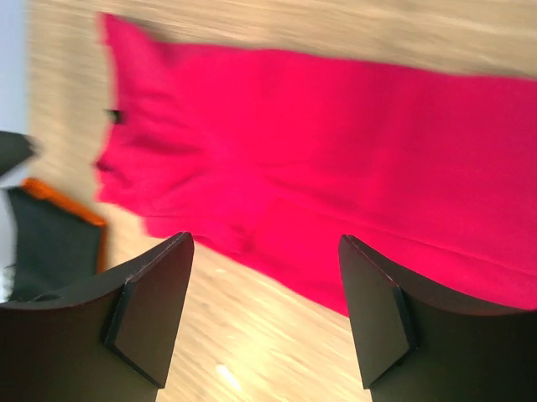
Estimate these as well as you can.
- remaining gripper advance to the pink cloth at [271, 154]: 127 millimeters
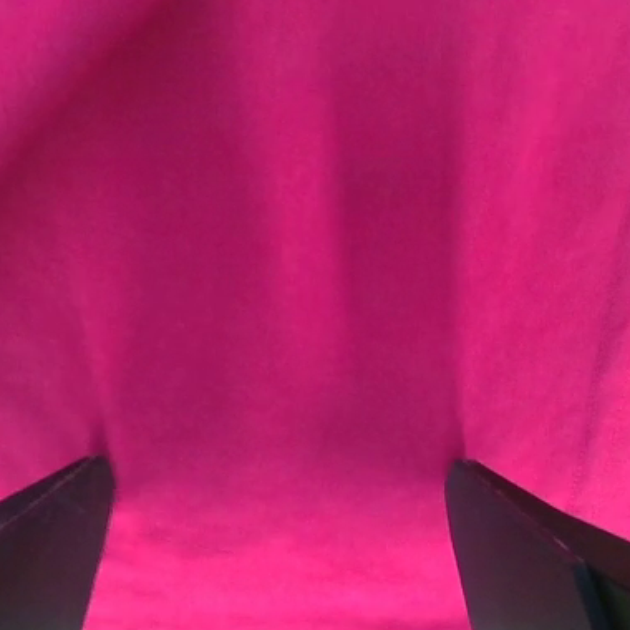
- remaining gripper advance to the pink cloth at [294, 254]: 22 millimeters
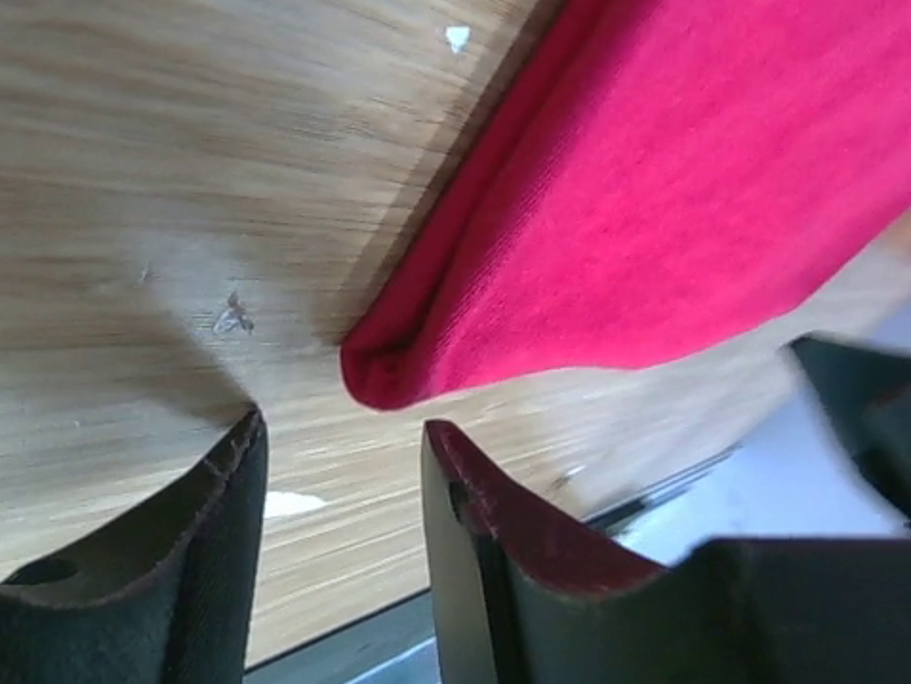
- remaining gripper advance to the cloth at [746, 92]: 36 millimeters
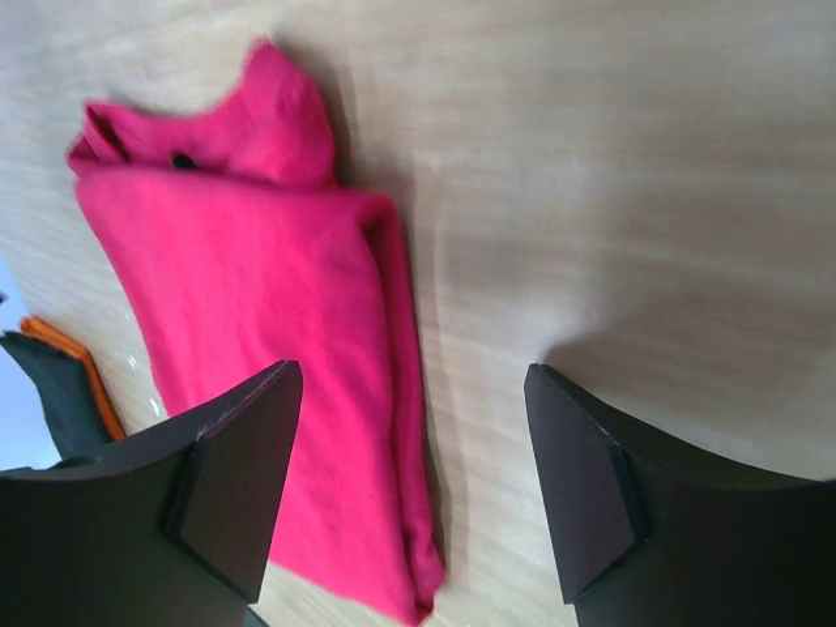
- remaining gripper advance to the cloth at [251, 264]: 48 millimeters
